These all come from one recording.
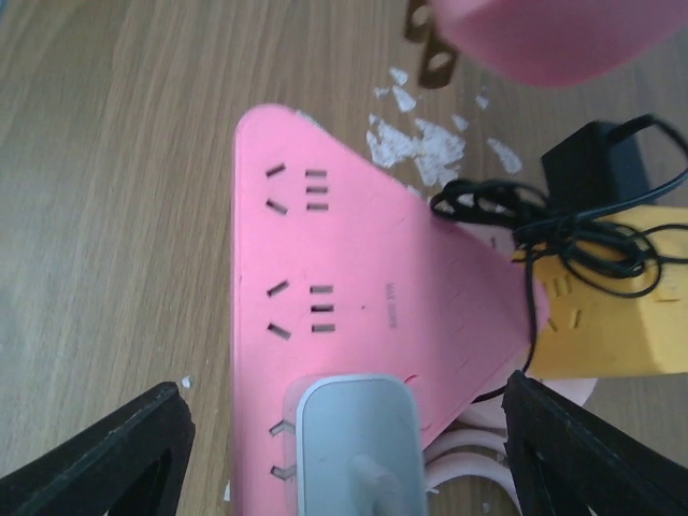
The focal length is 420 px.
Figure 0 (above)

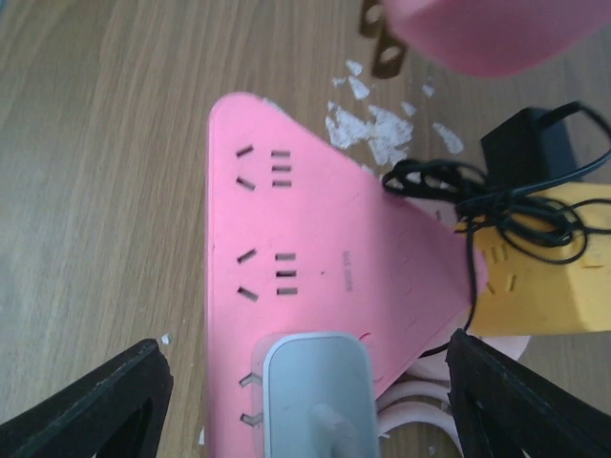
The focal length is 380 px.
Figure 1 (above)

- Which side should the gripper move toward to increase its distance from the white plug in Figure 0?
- left
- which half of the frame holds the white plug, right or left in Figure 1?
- right
